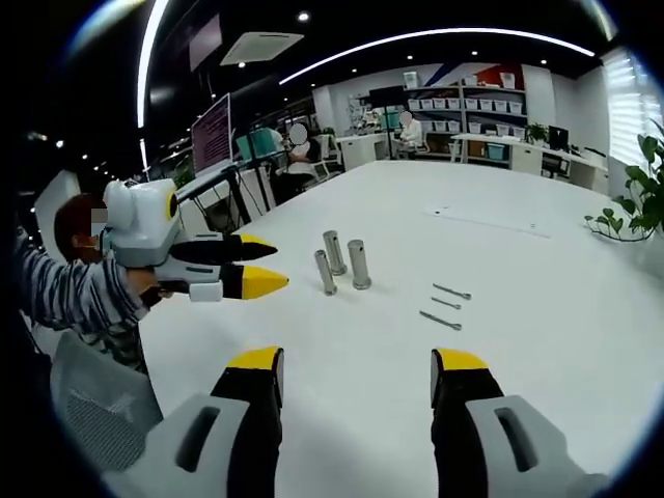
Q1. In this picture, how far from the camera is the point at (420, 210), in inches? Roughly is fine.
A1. 19 in.

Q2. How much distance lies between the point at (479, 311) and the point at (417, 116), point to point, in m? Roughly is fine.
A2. 5.42 m.

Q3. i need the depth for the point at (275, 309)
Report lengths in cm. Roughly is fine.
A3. 28 cm.

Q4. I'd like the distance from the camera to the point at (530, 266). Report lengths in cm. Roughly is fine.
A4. 25 cm.

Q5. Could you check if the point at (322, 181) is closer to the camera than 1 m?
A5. No.

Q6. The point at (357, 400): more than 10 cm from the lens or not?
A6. Yes.

